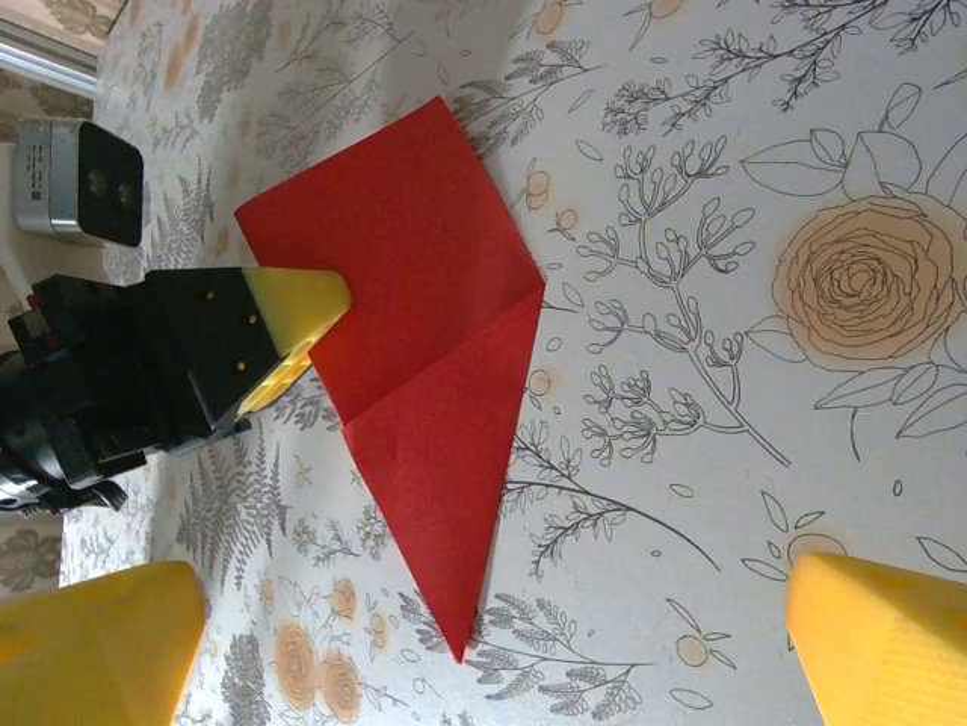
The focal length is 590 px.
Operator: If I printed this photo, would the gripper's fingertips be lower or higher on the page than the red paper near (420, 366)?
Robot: Lower.
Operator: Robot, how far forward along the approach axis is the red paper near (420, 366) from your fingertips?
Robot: About 5.0 inches.
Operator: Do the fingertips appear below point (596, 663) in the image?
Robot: No.
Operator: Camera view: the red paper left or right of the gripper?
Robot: Left.
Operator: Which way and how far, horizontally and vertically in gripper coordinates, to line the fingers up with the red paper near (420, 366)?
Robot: Left 1.0 inches, then down 0.9 inches.
